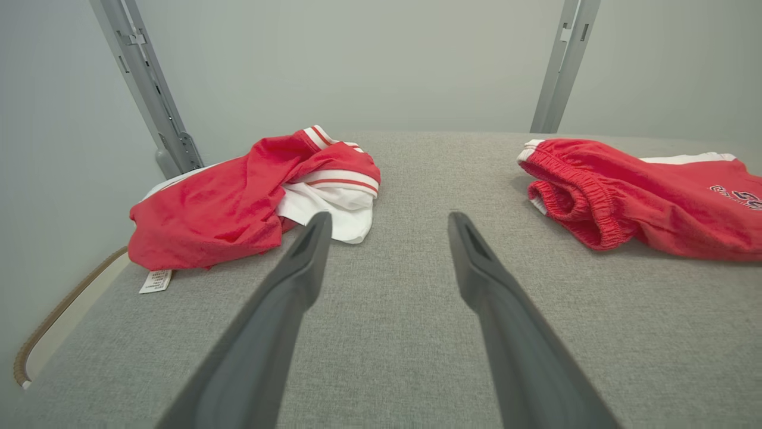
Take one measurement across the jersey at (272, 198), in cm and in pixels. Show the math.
Physical span ~ 22.9 cm
Endpoints: (134, 231), (380, 174)
Span in pixels = sqrt((380 - 134)**2 + (231 - 174)**2) = 253 px
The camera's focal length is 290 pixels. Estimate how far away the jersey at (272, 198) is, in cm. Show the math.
Depth = focal length * physical span / span in pixels = 290 * 22.9 / 253 = 26.2 cm
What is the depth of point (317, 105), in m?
0.762
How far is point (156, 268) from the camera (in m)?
0.238
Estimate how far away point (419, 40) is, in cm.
65.6
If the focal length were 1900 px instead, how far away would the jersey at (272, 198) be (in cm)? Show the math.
Depth = focal length * physical span / span in pixels = 1900 * 22.9 / 253 = 172.0 cm
